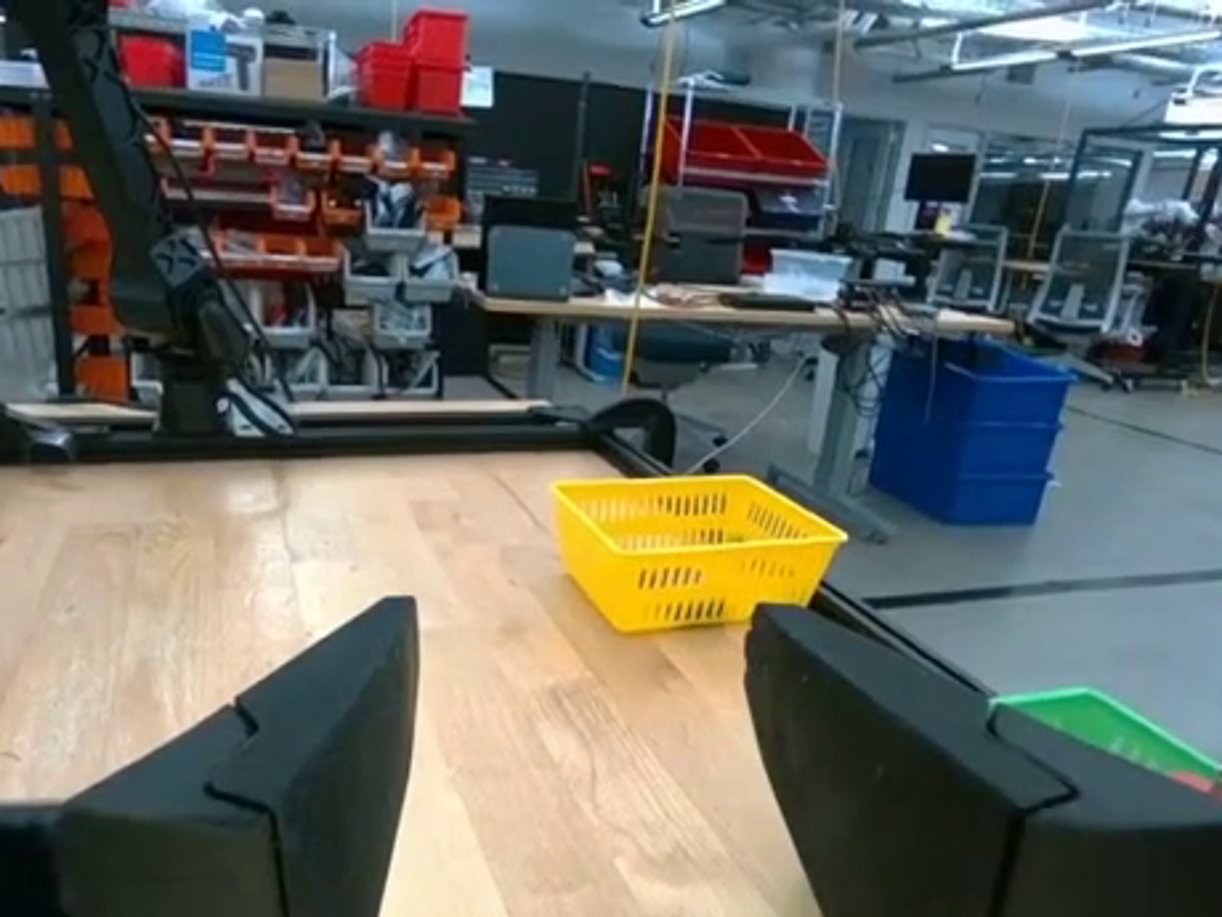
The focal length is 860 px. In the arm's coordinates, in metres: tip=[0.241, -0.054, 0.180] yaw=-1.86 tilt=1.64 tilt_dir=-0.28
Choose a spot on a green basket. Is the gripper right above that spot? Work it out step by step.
Green basket: at (1071, 708)
Going straight down, the gripper lands: below the picture
Offset right in the picture ≈ 0.231 m
Offset up in the picture ≈ 0.206 m
Picture right, in the arm's axes = (cos(yaw), sin(yaw)) = (cos(-1.86), sin(-1.86)) = (-0.285, -0.958)
Picture up, in the arm's axes = (-sin(yaw), cos(yaw)) = (0.958, -0.285)
Move = offset right × picture right + offset up × picture up = 0.231 × (-0.285, -0.958) + 0.206 × (0.958, -0.285) = (0.132, -0.280) m
Goal = tip + move = (0.241, -0.054) + (0.132, -0.280) = (0.373, -0.334) m
Length of the move = √(0.132² + (-0.280)²) = 0.310 m
Lined up (within 0.02 m)? 0.310 ≥ 0.02, so no
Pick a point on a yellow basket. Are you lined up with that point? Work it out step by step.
Yellow basket: at (761, 548)
Going straight down, the gripper lands: below the picture
Offset right in the picture ≈ 0.144 m
Offset up in the picture ≈ 0.354 m
Picture right, in the arm's axes = (cos(yaw), sin(yaw)) = (cos(-1.86), sin(-1.86)) = (-0.285, -0.958)
Picture up, in the arm's axes = (-sin(yaw), cos(yaw)) = (0.958, -0.285)
Move = offset right × picture right + offset up × picture up = 0.144 × (-0.285, -0.958) + 0.354 × (0.958, -0.285) = (0.298, -0.239) m
Goal = tip + move = (0.241, -0.054) + (0.298, -0.239) = (0.539, -0.293) m
Length of the move = √(0.298² + (-0.239)²) = 0.382 m
Lined up (within 0.02 m)? 0.382 ≥ 0.02, so no
